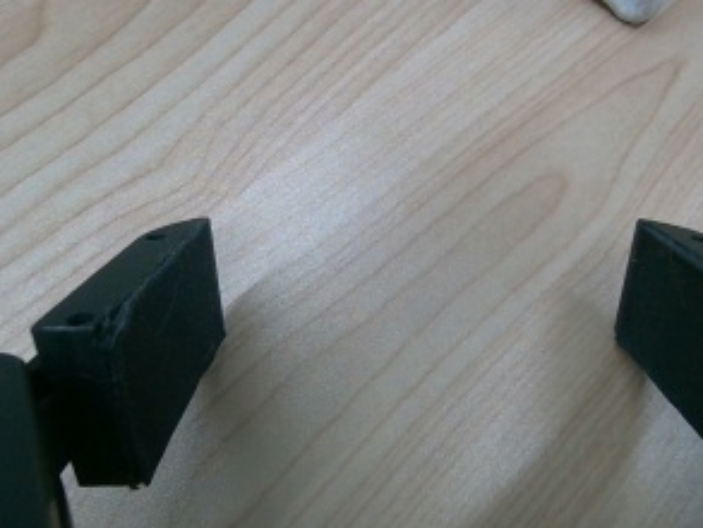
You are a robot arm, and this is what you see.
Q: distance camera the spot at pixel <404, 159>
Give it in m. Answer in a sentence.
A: Relative to the camera, the spot at pixel <404, 159> sits at a depth of 0.128 m.
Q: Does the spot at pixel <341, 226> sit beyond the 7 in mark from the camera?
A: no
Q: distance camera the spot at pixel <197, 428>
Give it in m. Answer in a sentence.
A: Relative to the camera, the spot at pixel <197, 428> sits at a depth of 0.105 m.
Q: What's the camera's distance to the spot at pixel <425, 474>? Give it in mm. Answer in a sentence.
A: Measured from the camera, the spot at pixel <425, 474> is 99 mm away.
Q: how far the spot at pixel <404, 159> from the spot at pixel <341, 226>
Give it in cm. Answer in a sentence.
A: The estimated distance from the spot at pixel <341, 226> to the spot at pixel <404, 159> is 2.4 cm.
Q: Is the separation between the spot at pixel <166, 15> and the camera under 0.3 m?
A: yes
